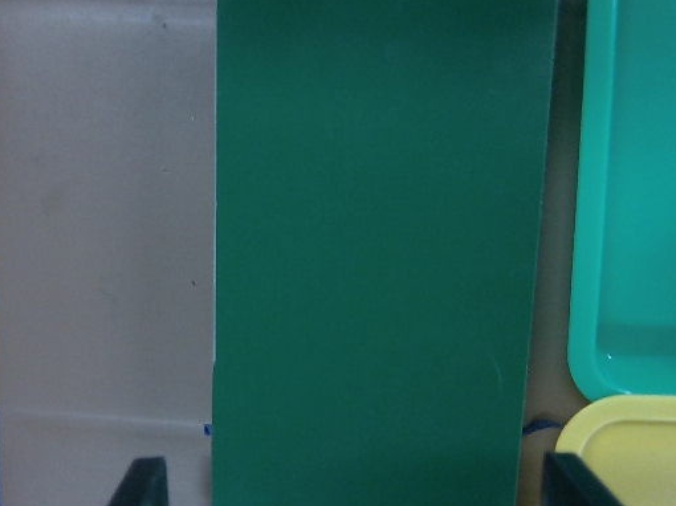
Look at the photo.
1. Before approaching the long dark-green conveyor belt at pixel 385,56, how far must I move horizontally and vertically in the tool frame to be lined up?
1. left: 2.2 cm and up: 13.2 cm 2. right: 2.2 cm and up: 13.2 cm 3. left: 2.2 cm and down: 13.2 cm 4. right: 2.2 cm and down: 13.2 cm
2. right: 2.2 cm and up: 13.2 cm
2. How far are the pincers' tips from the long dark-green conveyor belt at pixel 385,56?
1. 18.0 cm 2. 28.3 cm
1. 18.0 cm
